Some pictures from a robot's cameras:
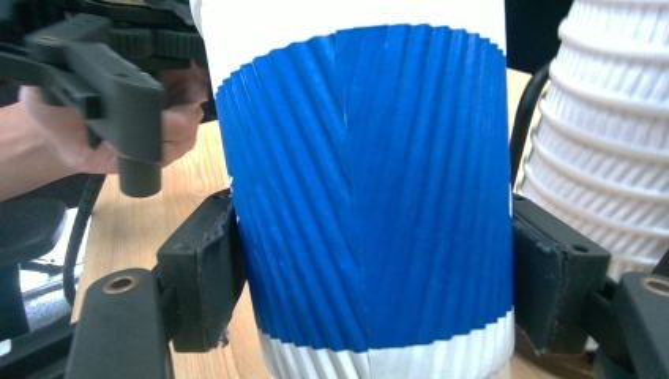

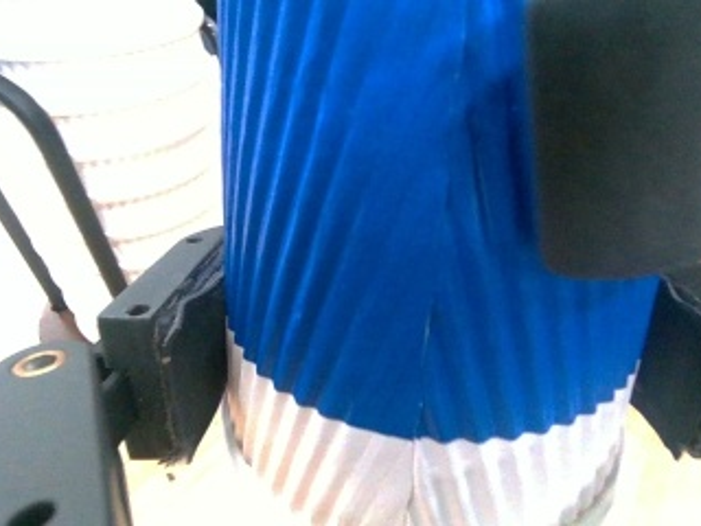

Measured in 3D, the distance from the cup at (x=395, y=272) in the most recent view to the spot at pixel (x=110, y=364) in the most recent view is 4.8 centimetres.
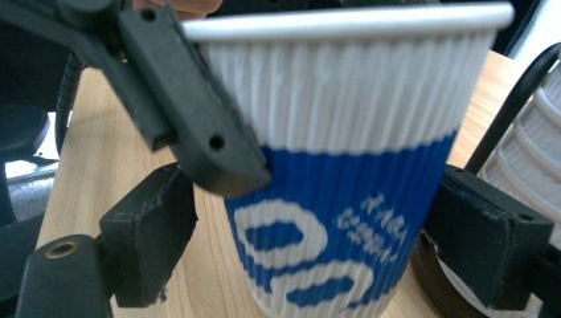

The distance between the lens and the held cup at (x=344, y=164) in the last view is 5.6 centimetres.
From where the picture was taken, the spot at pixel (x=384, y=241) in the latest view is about 6.8 centimetres away.
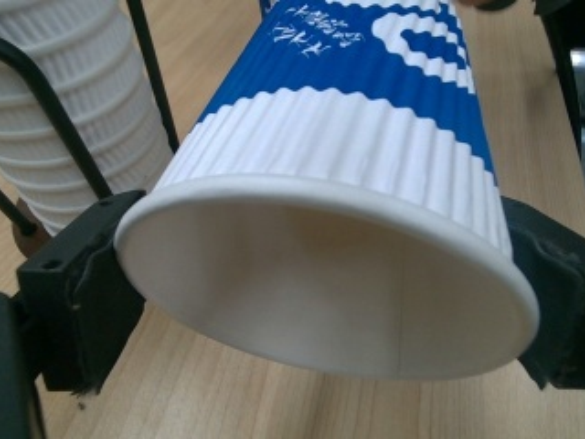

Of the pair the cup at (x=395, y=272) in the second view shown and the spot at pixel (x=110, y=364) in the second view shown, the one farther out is the spot at pixel (x=110, y=364) in the second view shown.
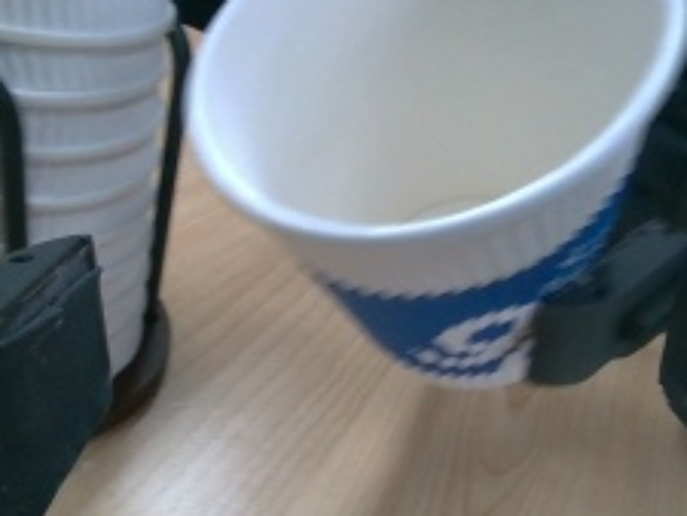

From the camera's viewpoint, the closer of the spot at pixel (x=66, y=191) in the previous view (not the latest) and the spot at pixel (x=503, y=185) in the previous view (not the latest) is the spot at pixel (x=66, y=191) in the previous view (not the latest).
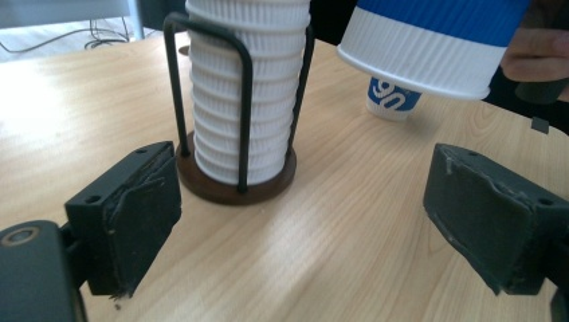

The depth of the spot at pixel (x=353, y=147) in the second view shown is 5.0 centimetres.
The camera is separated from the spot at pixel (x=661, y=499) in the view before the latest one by 26.5 centimetres.
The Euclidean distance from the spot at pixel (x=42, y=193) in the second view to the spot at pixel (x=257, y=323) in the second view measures 12.8 centimetres.
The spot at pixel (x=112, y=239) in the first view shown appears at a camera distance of 27.8 centimetres.
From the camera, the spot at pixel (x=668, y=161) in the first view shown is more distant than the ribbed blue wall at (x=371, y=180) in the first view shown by 5.2 centimetres.
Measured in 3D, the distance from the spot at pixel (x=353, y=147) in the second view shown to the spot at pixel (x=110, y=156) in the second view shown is 12.7 centimetres.
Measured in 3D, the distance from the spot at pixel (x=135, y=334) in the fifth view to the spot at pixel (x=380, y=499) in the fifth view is 10.6 centimetres.
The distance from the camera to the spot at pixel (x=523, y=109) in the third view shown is 12.0 centimetres.
